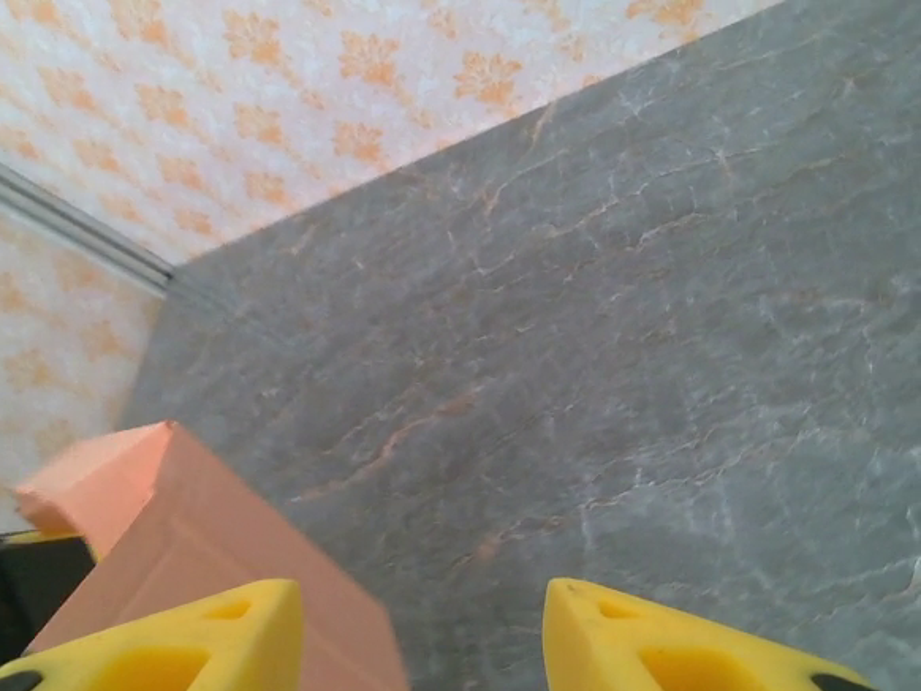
Side of the paper box at (178, 530) with respect to the end effector: left or right? left
Tell me the distance between the camera and the paper box at (178, 530). [mm] Just the number. 172
